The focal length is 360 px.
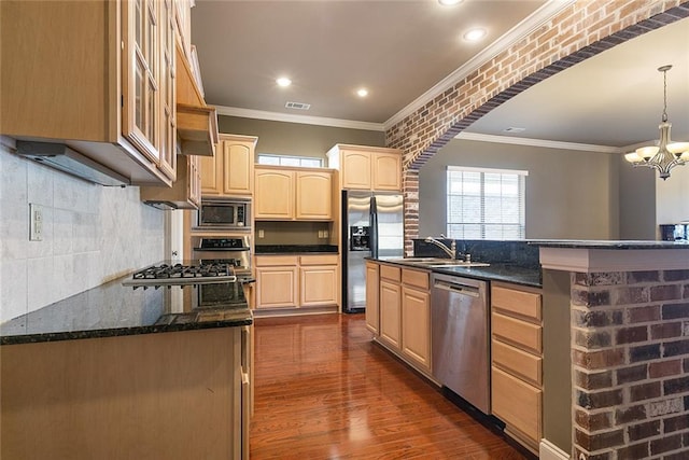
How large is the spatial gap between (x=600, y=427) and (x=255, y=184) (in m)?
4.46

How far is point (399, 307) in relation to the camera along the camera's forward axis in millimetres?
3143

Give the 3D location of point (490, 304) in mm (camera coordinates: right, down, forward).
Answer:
(846, 431, 2105)

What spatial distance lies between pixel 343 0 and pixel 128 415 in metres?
3.00

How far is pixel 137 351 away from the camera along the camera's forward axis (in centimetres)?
110

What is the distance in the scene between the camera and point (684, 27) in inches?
124

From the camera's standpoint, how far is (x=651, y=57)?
12.2ft

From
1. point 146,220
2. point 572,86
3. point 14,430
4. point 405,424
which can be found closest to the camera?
point 14,430

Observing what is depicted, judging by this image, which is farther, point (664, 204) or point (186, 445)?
point (664, 204)

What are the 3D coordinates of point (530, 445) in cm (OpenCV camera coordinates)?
(95, 110, 185)

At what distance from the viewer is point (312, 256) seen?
5152 millimetres

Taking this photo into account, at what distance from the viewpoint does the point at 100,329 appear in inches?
40.9

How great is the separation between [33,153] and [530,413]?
2.31 meters

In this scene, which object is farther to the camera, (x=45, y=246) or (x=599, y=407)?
(x=599, y=407)

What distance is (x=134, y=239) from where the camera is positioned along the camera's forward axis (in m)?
2.40

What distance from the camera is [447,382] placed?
249 centimetres

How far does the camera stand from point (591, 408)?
153 centimetres

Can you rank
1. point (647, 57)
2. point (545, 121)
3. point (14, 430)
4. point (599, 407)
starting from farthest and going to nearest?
point (545, 121), point (647, 57), point (599, 407), point (14, 430)

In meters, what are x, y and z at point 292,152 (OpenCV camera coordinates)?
(-0.81, -1.20, 5.61)

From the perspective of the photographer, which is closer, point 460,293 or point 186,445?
point 186,445

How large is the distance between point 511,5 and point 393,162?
9.17 ft

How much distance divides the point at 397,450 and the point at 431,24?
3251 mm

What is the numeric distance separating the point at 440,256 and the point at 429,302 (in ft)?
3.61
